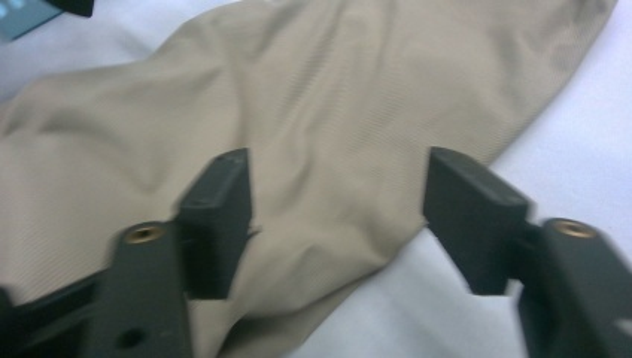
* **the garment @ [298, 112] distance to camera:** 18.3 centimeters.
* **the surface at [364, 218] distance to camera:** 14.4 centimeters.
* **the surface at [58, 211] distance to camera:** 17.0 centimeters.
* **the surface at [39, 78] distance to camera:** 23.6 centimeters.
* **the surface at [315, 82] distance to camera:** 19.3 centimeters.
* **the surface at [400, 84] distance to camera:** 18.1 centimeters.
